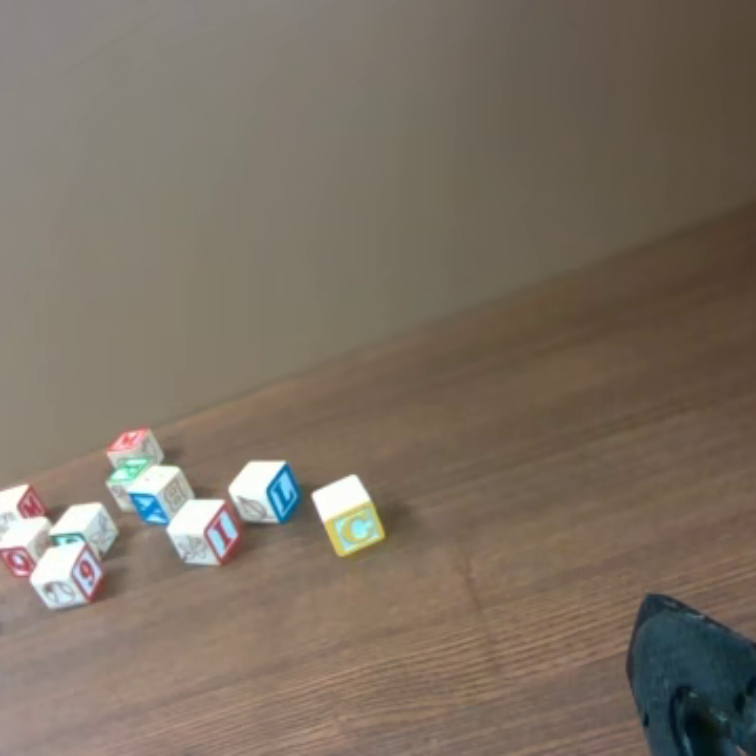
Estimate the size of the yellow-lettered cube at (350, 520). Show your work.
Physical span: about 3.9 cm
Edge pixels: (334, 483), (362, 546)
Apparent span = sqrt((362 - 334)^2 + (546 - 483)^2) = 69 px
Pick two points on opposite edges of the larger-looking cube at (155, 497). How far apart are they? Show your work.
Physical span: about 4.5 cm
Edge pixels: (139, 515), (182, 471)
Apparent span = sqrt((182 - 139)^2 + (515 - 471)^2) = 62 px
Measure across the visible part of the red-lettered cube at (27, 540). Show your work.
Physical span: about 4.1 cm
Edge pixels: (9, 565), (45, 517)
Apparent span = sqrt((45 - 9)^2 + (565 - 517)^2) = 60 px
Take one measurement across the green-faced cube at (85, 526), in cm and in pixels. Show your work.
Physical span: about 4.0 cm
Edge pixels: (60, 520), (115, 533)
Apparent span = sqrt((115 - 60)^2 + (533 - 520)^2) = 57 px
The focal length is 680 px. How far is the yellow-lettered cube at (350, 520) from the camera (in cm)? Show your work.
Distance = focal length * physical span / apparent span = 680 * 3.9 / 69 = 38.4 cm
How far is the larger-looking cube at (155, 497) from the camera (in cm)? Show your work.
Distance = focal length * physical span / apparent span = 680 * 4.5 / 62 = 49.4 cm
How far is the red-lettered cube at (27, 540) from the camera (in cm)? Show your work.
Distance = focal length * physical span / apparent span = 680 * 4.1 / 60 = 46.5 cm
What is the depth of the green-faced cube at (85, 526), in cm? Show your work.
Distance = focal length * physical span / apparent span = 680 * 4.0 / 57 = 47.7 cm
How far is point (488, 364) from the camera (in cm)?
52.4
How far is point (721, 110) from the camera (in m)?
0.58
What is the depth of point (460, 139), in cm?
57.0
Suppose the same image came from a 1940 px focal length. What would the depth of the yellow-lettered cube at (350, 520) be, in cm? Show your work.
Distance = focal length * physical span / apparent span = 1940 * 3.9 / 69 = 109.7 cm
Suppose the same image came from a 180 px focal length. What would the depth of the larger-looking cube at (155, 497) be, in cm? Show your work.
Distance = focal length * physical span / apparent span = 180 * 4.5 / 62 = 13.1 cm
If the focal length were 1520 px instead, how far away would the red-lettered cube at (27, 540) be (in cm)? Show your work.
Distance = focal length * physical span / apparent span = 1520 * 4.1 / 60 = 103.9 cm
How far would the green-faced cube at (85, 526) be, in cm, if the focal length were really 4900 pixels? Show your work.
Distance = focal length * physical span / apparent span = 4900 * 4.0 / 57 = 343.9 cm
